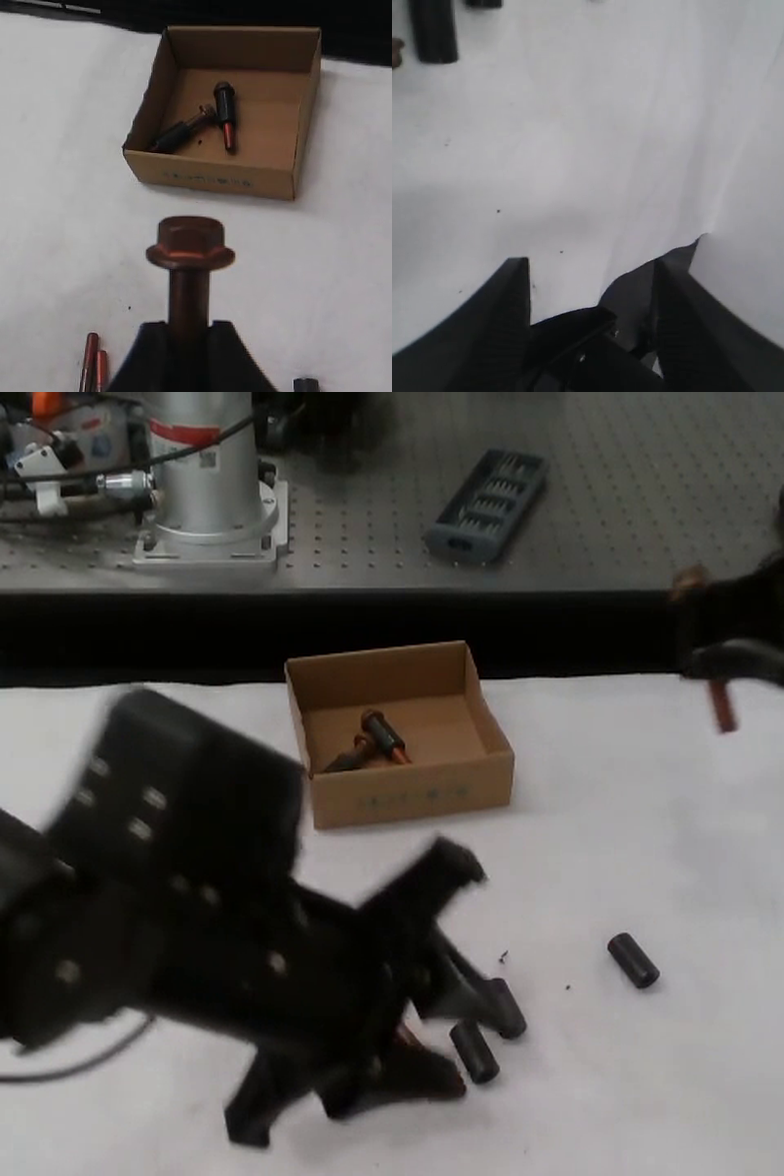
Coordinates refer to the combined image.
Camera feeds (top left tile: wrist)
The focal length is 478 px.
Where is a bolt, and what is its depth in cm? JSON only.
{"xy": [189, 244], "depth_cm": 10.0}
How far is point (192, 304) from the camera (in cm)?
10.3
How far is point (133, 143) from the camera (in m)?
0.430
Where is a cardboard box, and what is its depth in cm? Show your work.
Position in the image: (210, 178)
Opposite edges: (143, 96), (311, 115)
Size in the image = √((311 − 143)² + (115 − 96)²) = 169 px
Real size ≈ 15.2 cm
Depth = focal length × real size ÷ size in the image = 478 × 15.2 ÷ 169 = 43.0 cm
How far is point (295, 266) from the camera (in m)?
0.395
